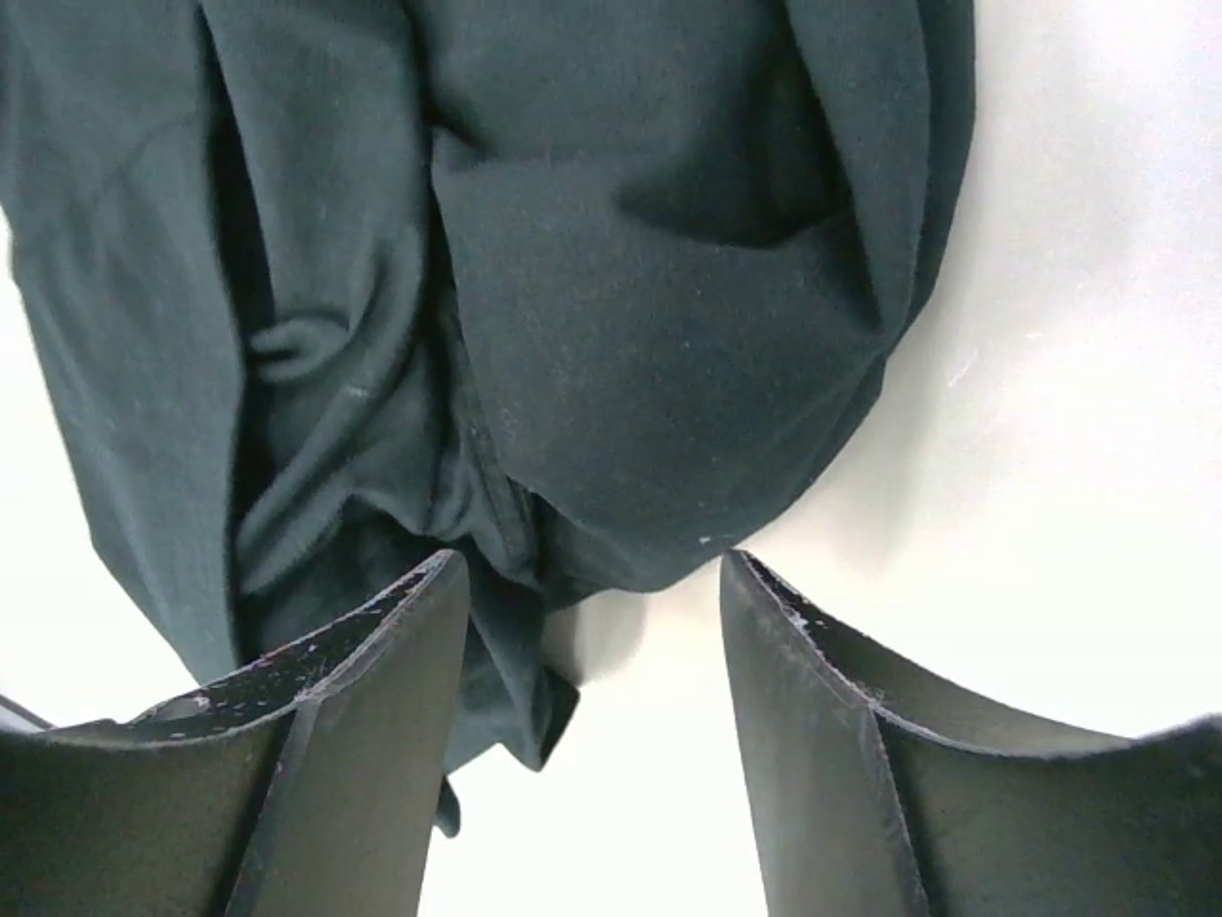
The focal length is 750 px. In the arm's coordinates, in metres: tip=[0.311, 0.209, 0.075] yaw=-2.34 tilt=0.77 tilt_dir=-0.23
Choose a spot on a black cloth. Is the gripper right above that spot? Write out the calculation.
Black cloth: pixel (537, 287)
Spot straight below the gripper: (626, 541)
Offset right in the picture: about -0.011 m
Offset up in the picture: about 0.055 m
Picture right, in the arm's axes = (cos(yaw), sin(yaw)) = (cos(-2.34), sin(-2.34)) = (-0.696, -0.718)
Picture up, in the arm's axes = (-sin(yaw), cos(yaw)) = (0.718, -0.696)
Move = offset right * picture right + offset up * picture up = -0.011 * (-0.696, -0.718) + 0.055 * (0.718, -0.696) = (0.047, -0.030) m
New position = tip + move = (0.311, 0.209) + (0.047, -0.030) = (0.358, 0.179) m
Distance to move = sqrt(0.047^2 + (-0.030)^2) = 0.056 m
Lined up (within 0.02 m)? 0.056 >= 0.02, so no
